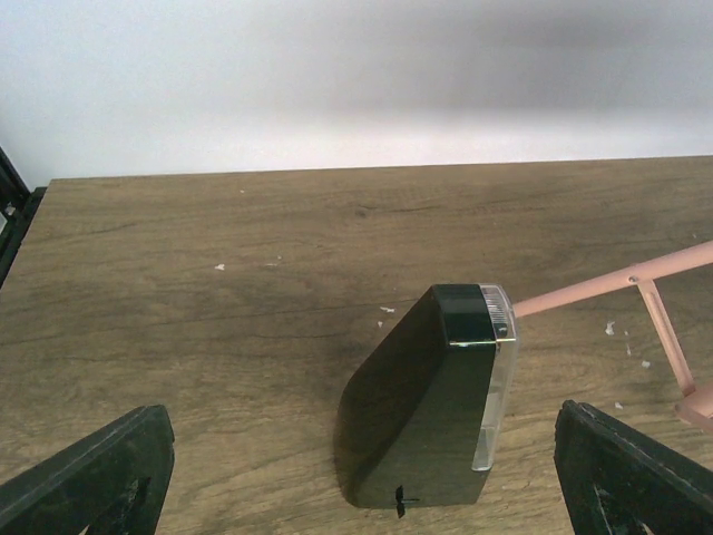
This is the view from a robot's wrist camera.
Prompt: Along the gripper's forward direction, how far do the fingertips have left to the black metronome?
(1) 2.3 in
(2) 4.1 in
Response: 2

Prompt: If the gripper were to line up with the black metronome, would it shift left or right?
(1) right
(2) left
Response: 1

